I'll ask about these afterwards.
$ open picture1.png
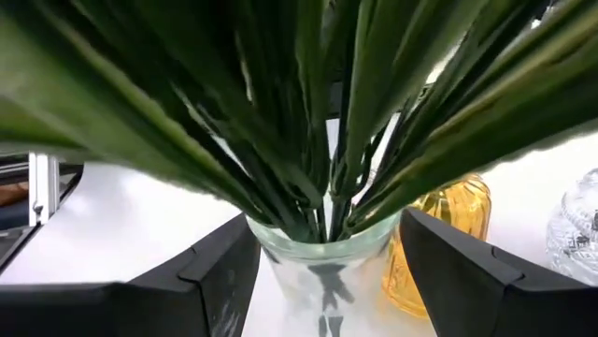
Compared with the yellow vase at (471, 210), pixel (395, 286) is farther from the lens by 40 millimeters.
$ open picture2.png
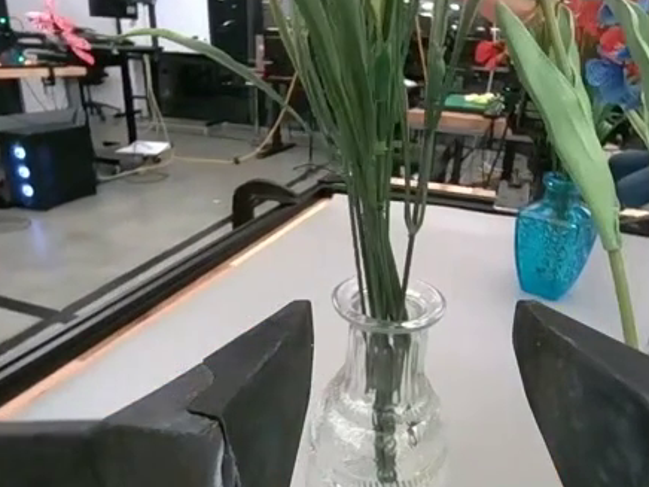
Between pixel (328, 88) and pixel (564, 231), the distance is 382 millimeters.
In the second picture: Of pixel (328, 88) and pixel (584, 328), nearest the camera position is pixel (584, 328).
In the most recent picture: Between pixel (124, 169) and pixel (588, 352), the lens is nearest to pixel (588, 352).
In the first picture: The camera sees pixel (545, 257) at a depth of 224 millimeters.
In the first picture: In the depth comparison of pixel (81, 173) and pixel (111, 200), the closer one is pixel (111, 200).
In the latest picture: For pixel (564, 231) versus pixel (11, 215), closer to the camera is pixel (564, 231).
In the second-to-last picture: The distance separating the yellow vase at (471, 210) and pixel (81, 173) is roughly 468 millimeters.
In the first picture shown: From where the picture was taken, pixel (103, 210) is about 338 millimeters away.
